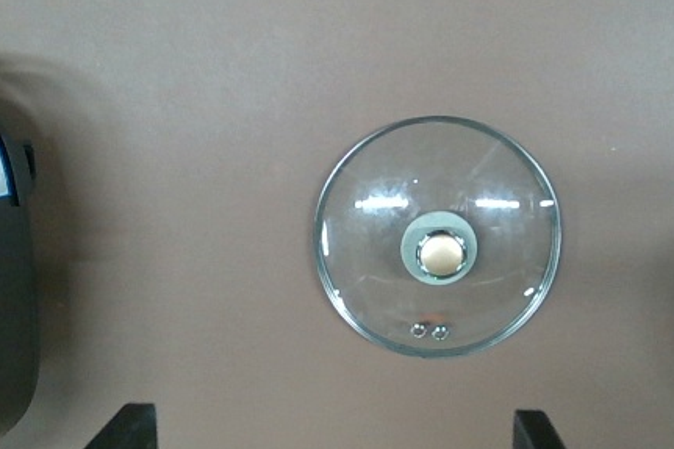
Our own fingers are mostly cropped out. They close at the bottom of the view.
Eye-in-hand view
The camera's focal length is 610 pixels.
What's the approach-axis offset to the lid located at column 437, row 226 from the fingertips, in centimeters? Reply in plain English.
Measured along the approach axis, the fingertips are short of the lid located at column 437, row 226 by 39.0cm.

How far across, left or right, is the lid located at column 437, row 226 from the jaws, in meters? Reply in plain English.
Measured left/right from the fingertips, the lid located at column 437, row 226 sits 0.067m right.

